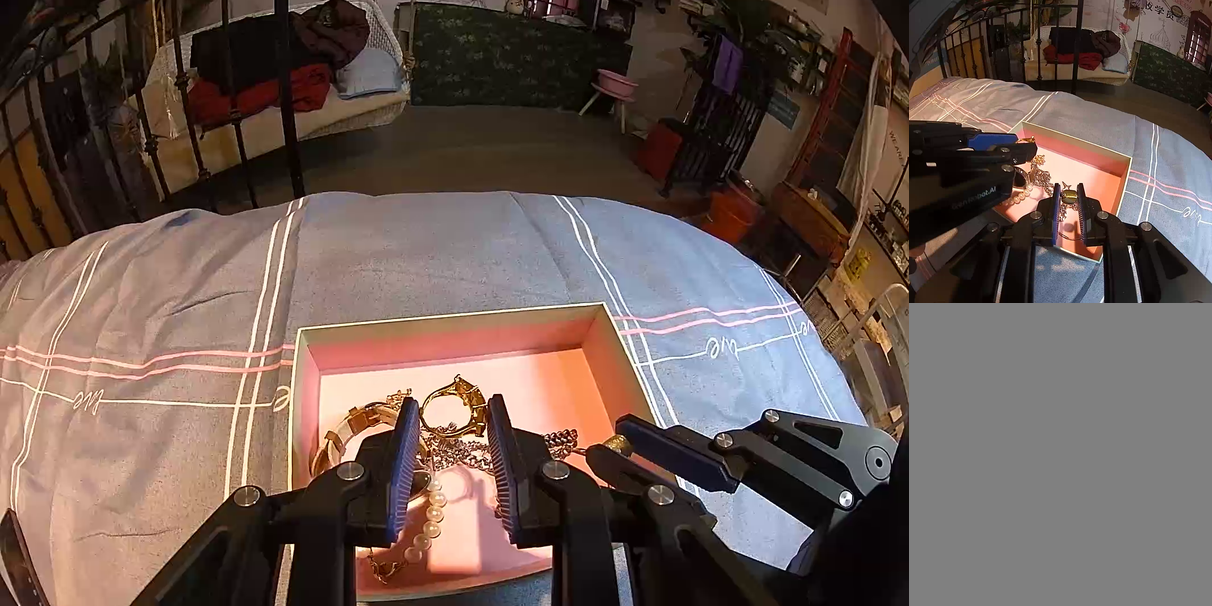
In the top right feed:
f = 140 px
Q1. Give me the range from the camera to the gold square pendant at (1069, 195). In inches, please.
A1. The depth is 4.8 in.

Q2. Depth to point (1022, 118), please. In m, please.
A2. Estimated at 0.348 m.

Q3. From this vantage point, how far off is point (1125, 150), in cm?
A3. 26.5 cm.

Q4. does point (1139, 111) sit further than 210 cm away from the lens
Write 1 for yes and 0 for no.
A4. 0

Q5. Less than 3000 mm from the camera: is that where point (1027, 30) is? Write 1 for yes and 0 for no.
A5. 1

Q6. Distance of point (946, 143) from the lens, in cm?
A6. The camera is 9.6 cm from point (946, 143).

